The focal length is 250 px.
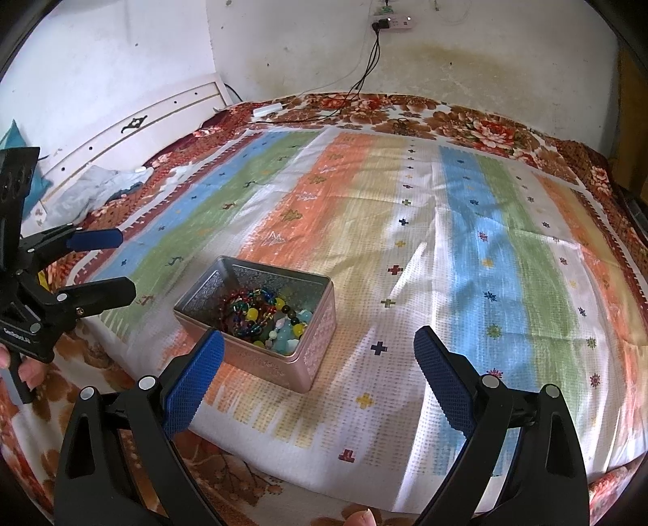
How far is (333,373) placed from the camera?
0.730 feet

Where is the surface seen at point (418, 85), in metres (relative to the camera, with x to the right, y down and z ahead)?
(0.407, -0.772, 0.803)

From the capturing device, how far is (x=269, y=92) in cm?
106.5

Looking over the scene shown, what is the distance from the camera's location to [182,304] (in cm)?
22.1

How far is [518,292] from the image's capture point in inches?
10.56

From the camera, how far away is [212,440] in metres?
0.18

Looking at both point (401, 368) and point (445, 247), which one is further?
point (445, 247)

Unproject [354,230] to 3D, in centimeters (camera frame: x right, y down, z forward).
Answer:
(4.9, -5.5, 38.6)

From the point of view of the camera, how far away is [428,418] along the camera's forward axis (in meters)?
0.18

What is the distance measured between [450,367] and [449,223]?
14.06 inches

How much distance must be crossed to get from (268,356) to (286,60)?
130.3cm

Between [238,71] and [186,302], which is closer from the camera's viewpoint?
[186,302]

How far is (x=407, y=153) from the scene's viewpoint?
0.59 m

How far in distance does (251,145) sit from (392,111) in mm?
568

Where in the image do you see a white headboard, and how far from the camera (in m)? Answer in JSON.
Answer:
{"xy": [134, 125], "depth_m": 0.711}

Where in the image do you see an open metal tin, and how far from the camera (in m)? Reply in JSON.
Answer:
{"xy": [314, 319], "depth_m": 0.197}

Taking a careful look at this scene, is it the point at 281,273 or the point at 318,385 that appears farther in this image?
the point at 281,273

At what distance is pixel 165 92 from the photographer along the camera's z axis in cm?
79.1

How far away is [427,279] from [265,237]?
0.25 metres
